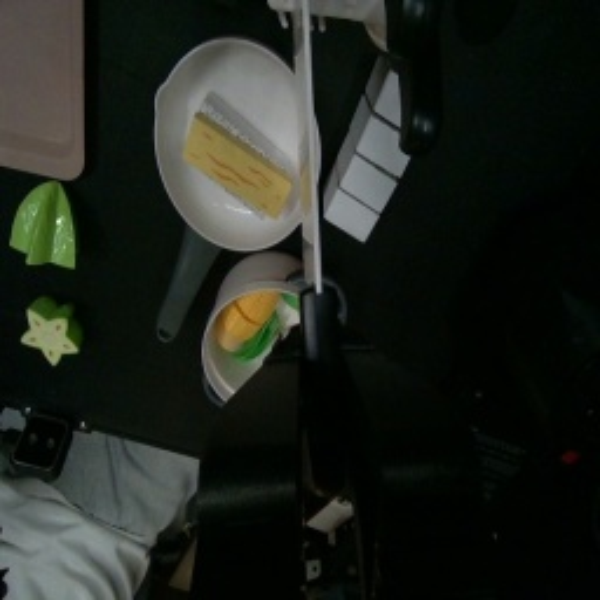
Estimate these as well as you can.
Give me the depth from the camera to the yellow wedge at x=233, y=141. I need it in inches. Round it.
10 inches
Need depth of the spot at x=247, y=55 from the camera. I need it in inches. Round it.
10 inches
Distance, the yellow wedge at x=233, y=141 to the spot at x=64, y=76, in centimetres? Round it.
12 centimetres
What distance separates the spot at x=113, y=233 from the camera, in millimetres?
312 millimetres
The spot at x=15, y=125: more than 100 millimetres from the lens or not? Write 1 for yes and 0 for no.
1
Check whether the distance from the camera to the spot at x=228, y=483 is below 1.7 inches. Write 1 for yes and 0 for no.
0
